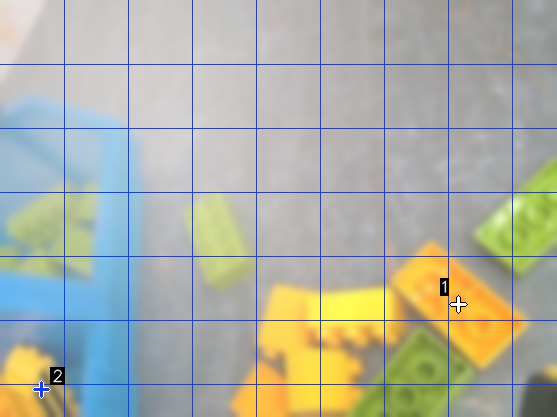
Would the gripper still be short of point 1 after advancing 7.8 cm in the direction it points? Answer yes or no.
yes
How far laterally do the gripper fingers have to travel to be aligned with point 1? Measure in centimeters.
right by 10.5 cm
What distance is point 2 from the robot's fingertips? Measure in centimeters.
roughly 29.7 cm
